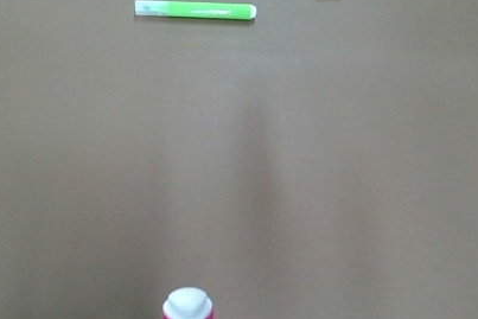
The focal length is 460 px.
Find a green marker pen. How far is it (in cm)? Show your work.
Position in the image: (208, 10)
Edge pixels: (135, 7), (255, 12)
Apparent size = √((255 - 135)² + (12 - 7)²) = 120 px
Physical size ≈ 13.3 cm
Depth = focal length × physical size / apparent size = 460 × 13.3 / 120 = 51.0 cm
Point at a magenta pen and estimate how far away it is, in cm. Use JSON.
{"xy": [189, 314], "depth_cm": 13.2}
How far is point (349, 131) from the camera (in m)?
0.467
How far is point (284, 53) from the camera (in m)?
0.502
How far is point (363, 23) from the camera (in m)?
0.531
